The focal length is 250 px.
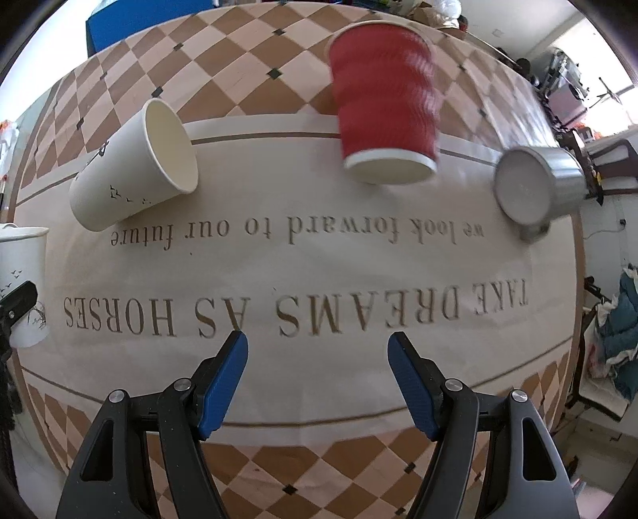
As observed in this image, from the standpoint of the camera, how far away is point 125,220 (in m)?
0.157

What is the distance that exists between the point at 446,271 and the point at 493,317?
0.265ft

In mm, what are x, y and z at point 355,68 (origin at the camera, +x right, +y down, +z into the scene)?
(25, -133, 120)

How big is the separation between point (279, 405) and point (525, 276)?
11.21 inches

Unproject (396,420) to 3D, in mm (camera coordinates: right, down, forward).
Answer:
(70, 131, 180)

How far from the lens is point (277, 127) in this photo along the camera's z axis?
0.174 m

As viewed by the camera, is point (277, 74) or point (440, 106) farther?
point (440, 106)

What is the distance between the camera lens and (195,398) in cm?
6.1

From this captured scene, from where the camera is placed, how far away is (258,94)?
0.173 meters

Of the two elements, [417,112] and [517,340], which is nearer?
[417,112]

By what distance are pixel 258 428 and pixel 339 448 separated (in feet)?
0.236

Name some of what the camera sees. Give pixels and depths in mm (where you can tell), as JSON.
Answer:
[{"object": "printed tablecloth", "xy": [319, 272], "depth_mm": 175}, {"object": "red ribbed cup", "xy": [385, 100], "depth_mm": 118}, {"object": "small metal cup", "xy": [534, 186]}]

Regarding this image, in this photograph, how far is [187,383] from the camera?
6.7 cm

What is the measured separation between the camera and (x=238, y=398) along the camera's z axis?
165 millimetres

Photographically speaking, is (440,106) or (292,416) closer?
(292,416)

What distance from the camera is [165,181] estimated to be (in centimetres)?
11.6

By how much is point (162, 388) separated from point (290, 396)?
0.108 m

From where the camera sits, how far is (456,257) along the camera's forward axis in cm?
19.0
